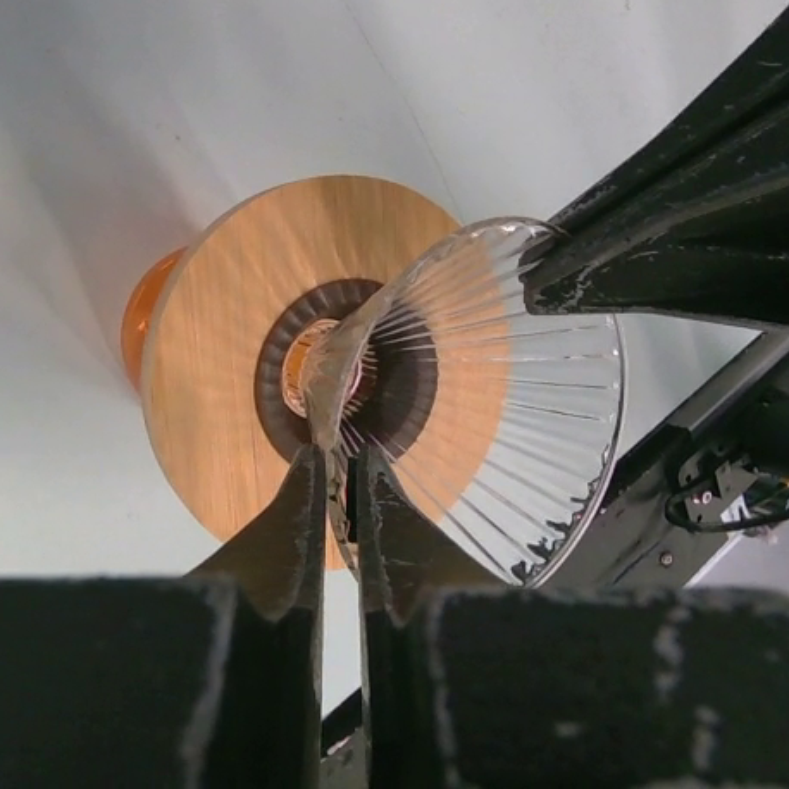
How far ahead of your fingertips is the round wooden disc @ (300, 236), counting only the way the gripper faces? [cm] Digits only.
6.9
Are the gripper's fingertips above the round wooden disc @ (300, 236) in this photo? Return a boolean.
False
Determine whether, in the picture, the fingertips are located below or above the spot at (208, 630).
Above
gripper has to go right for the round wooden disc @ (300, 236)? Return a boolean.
False
